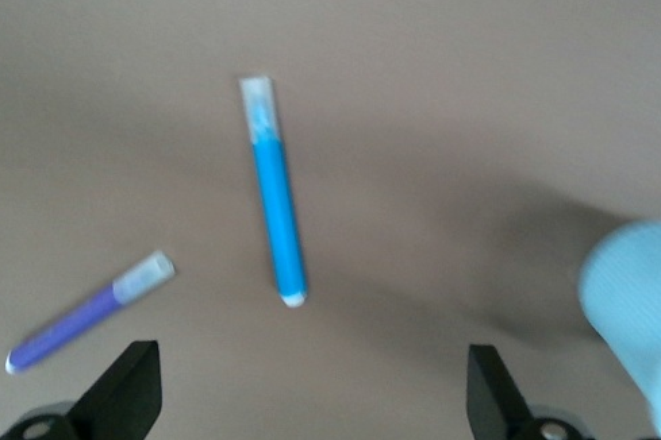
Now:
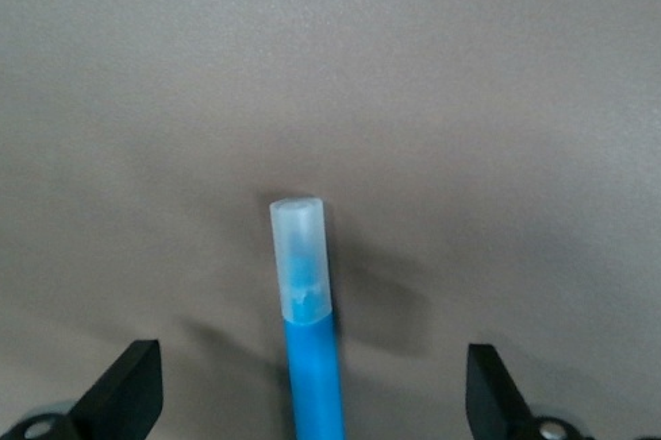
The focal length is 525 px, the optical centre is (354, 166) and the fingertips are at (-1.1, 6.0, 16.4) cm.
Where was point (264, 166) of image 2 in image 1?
[234, 51]
